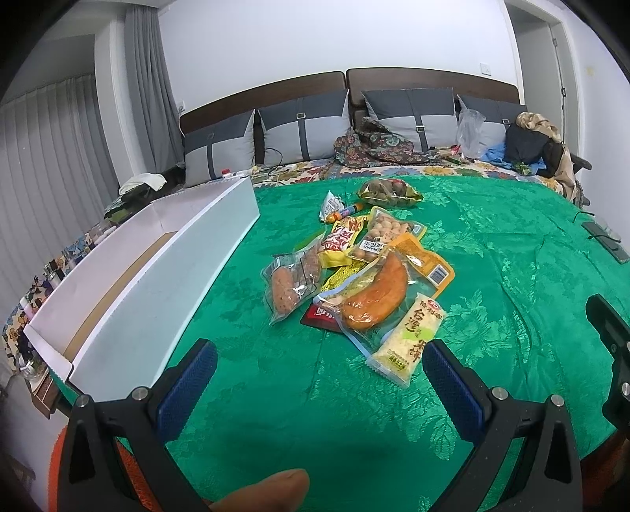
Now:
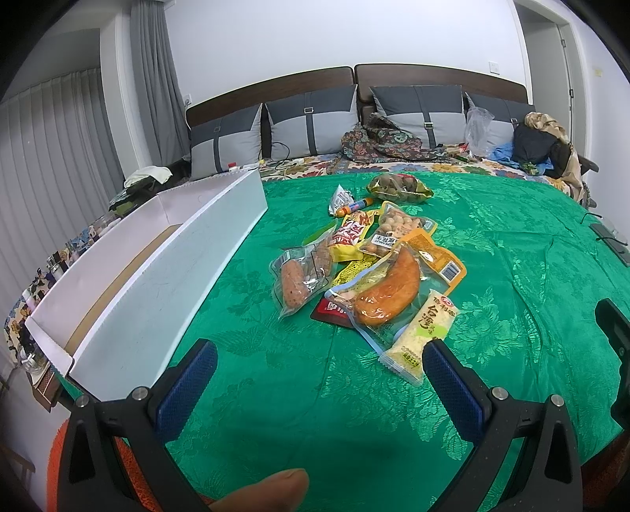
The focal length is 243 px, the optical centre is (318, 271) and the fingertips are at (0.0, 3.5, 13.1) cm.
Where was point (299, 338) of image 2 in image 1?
[289, 343]
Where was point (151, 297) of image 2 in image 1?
[146, 305]
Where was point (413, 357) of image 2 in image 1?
[399, 360]
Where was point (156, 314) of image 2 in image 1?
[151, 321]
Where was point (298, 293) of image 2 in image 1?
[287, 299]
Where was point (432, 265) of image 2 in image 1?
[419, 269]
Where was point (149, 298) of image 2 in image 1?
[145, 305]
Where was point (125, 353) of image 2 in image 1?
[123, 360]
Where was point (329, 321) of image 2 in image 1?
[318, 326]
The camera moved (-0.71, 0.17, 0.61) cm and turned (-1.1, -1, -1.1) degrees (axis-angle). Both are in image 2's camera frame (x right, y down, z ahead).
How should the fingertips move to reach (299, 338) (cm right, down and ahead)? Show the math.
Match in image 1: (289, 343)
Lens distortion: small
Without the rotation = (289, 343) rotated by (1.1, 1, 1.1) degrees = (292, 337)
Shift in x = 292 - 299 = -7 px, too small to triangulate
Depth by eye ≈ 21.3 cm
Right of the camera ≈ -1.7 cm
Down from the camera ≈ 6.1 cm
From the fingertips = (right, down, depth) - fingertips = (-1.7, 6.1, 21.3) - (0.0, 3.5, 13.1) = (-1.7, 2.6, 8.2) cm
Would closing now pinch that exact spot? no
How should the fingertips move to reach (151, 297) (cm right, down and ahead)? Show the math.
Match in image 1: (146, 305)
Lens distortion: too large to triangulate
Depth by eye ≈ 19.4 cm
Right of the camera ≈ -16.2 cm
Down from the camera ≈ 2.5 cm
From the fingertips = (right, down, depth) - fingertips = (-16.2, 2.5, 19.4) - (0.0, 3.5, 13.1) = (-16.2, -1.0, 6.3) cm
Would closing now pinch that exact spot? no
